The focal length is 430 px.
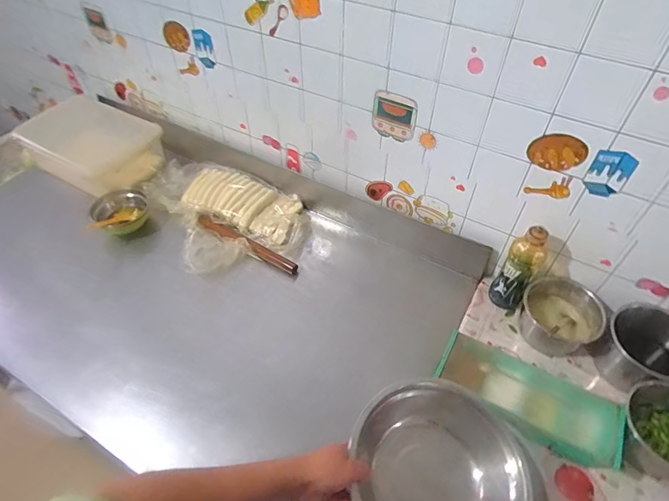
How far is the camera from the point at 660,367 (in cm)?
84.8

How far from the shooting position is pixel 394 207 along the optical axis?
3.343 ft

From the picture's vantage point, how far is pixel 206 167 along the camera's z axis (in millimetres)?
1234

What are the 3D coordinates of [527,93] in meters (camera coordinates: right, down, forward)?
(0.314, -0.256, 0.692)

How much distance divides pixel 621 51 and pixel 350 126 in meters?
0.514

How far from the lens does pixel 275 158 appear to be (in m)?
1.176

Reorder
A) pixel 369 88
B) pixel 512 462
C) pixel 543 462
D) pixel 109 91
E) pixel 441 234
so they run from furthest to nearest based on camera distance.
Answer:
pixel 109 91 → pixel 441 234 → pixel 369 88 → pixel 543 462 → pixel 512 462

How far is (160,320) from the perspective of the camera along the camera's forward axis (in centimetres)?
98.9

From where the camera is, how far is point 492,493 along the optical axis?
1.867 ft

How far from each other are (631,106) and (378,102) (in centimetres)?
43.0

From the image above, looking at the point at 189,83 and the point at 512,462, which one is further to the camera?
the point at 189,83

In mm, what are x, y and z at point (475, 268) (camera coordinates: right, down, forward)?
(359, 47, 1084)

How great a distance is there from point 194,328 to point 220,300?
8.1 centimetres

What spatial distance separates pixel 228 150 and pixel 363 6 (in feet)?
2.211

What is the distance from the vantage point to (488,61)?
0.691 meters

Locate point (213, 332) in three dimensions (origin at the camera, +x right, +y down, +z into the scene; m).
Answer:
(-0.263, 0.178, 0.924)

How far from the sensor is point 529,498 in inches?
21.75

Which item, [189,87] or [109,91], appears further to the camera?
[109,91]

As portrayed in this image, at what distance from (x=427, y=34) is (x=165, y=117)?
0.972 metres

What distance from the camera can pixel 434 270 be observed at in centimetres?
112.2

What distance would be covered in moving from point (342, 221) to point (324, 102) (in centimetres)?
31.0

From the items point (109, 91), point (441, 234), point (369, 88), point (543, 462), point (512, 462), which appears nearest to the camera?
point (512, 462)
